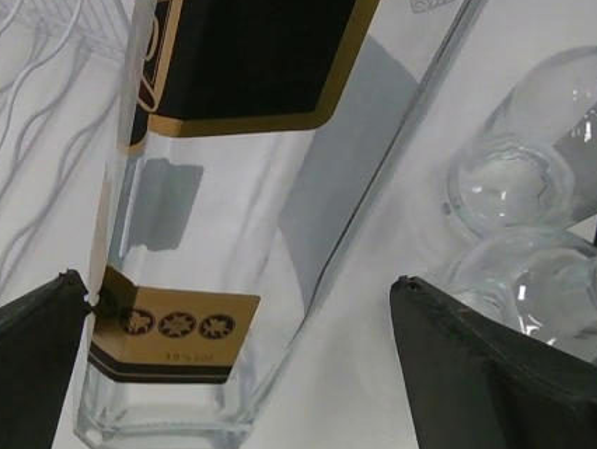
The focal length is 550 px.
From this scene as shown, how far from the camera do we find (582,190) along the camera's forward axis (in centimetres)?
31.4

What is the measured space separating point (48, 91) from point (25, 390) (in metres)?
0.395

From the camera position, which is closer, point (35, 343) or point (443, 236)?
point (35, 343)

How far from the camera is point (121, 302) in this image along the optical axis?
13.9 centimetres

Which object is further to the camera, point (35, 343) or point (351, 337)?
point (351, 337)

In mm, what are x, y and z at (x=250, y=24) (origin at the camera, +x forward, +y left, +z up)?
(98, 9, 36)

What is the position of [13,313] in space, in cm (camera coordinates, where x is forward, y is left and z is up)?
(11.1, 6.0, -1.9)

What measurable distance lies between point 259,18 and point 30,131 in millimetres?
400

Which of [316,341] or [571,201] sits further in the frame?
[316,341]

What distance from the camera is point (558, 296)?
24.0 centimetres

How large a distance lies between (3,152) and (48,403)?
368 mm

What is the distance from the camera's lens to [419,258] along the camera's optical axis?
428 millimetres

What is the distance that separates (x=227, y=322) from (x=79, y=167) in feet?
1.067

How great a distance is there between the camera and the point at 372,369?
1.321 feet

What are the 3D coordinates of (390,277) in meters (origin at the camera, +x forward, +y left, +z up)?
(0.423, -0.069, -0.040)

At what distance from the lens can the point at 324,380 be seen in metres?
0.398

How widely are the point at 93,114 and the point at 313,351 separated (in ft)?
0.853

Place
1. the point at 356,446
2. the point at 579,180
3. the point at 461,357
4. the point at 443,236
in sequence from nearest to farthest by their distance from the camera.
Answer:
the point at 461,357 < the point at 579,180 < the point at 356,446 < the point at 443,236

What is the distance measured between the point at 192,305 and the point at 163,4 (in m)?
0.077

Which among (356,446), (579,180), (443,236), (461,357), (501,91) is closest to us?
(461,357)

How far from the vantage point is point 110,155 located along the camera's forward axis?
1.422ft

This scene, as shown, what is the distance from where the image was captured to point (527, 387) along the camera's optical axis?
0.079 metres

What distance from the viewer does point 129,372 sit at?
0.152m
